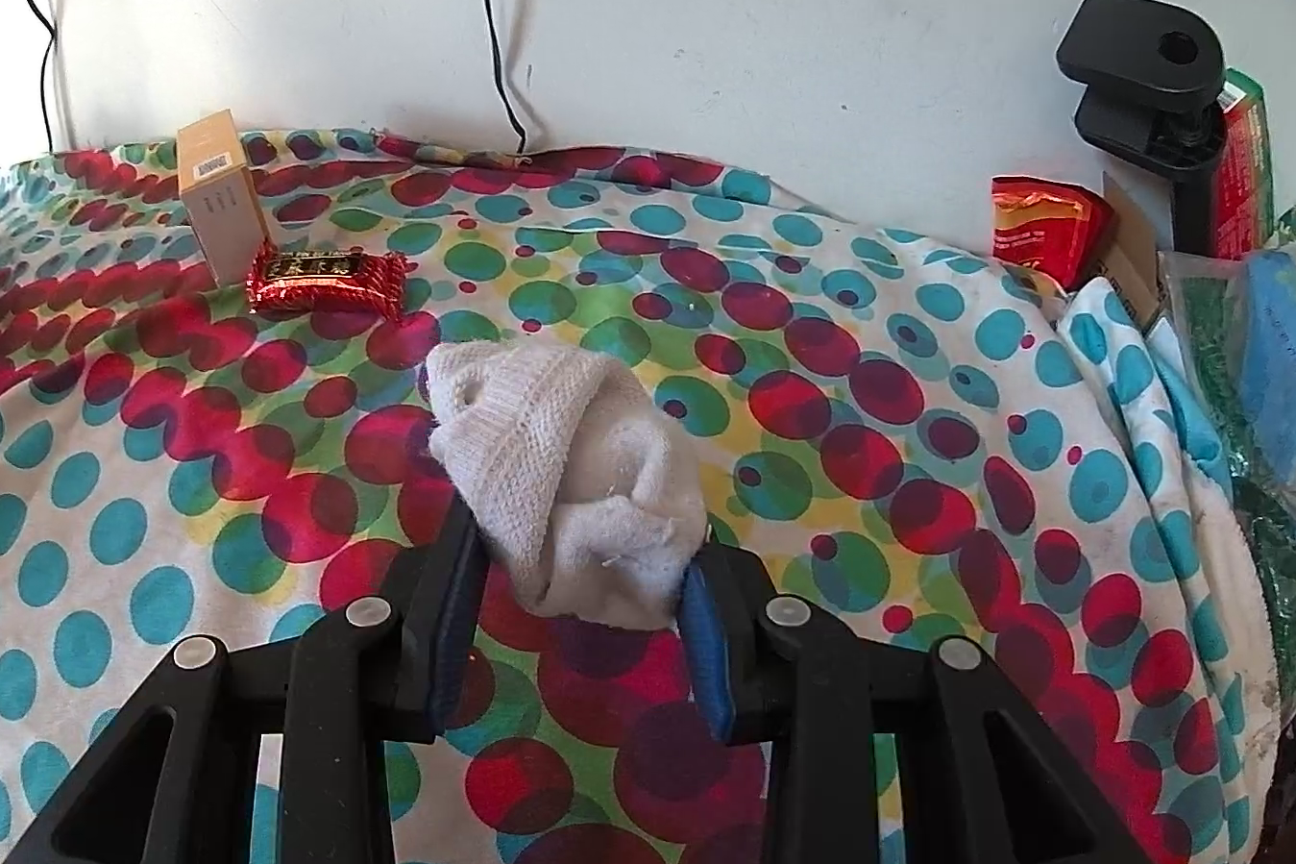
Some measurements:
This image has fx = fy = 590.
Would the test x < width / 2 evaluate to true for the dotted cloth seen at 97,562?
yes
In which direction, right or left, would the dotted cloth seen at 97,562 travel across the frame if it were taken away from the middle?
left
